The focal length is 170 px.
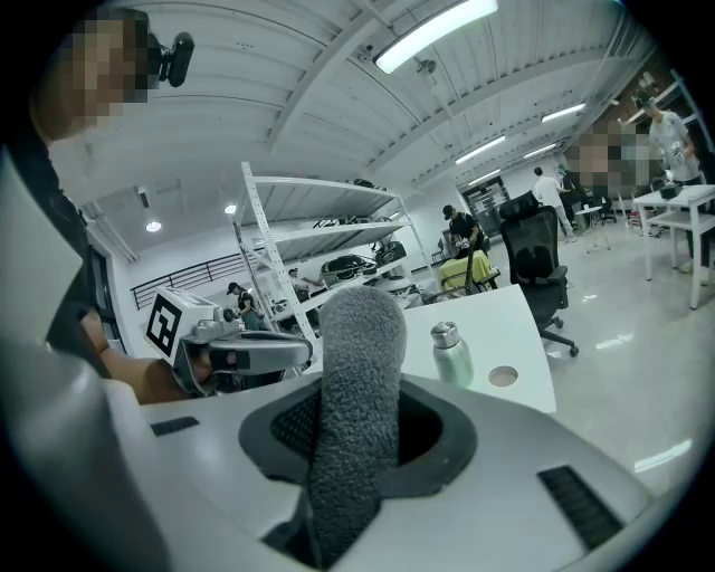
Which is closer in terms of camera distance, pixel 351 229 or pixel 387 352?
pixel 387 352

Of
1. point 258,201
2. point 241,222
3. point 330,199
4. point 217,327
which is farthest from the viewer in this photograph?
point 330,199

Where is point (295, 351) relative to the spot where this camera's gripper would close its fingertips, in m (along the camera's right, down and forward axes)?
(-0.060, 0.013, 0.055)

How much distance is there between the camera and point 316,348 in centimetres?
88.0

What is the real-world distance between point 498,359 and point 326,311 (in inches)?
16.36

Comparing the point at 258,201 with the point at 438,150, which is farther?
the point at 438,150

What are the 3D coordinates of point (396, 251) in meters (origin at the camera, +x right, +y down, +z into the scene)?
(0.459, -0.456, 2.122)

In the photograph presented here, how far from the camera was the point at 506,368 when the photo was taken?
26.4 centimetres

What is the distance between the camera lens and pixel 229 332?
18.0cm

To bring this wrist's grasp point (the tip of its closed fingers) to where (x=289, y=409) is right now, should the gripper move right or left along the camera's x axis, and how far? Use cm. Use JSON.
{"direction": "left", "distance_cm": 2.2}

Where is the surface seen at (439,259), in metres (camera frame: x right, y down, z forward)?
(2.792, -0.974, 5.601)

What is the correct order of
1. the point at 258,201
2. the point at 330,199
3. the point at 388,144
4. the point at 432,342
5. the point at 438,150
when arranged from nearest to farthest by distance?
the point at 432,342, the point at 258,201, the point at 330,199, the point at 388,144, the point at 438,150

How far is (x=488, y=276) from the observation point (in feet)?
3.903

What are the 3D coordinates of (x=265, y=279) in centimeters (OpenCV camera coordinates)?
(-394.1, -31.1, 647.2)

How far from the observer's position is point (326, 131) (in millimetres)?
1711

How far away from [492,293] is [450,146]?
4.193 metres

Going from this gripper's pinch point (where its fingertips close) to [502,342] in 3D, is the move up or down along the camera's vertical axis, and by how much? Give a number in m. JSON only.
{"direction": "down", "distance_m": 0.086}

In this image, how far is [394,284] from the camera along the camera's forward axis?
1793 millimetres

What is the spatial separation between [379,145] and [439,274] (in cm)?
237.9

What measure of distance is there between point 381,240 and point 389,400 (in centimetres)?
267.5

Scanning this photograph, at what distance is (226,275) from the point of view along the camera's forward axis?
18.075 feet

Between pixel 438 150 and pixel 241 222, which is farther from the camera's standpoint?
pixel 438 150

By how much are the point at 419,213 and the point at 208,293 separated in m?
8.124

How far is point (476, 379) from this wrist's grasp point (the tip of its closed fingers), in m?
0.338

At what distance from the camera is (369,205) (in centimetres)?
213.9

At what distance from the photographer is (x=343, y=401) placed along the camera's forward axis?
6.1cm
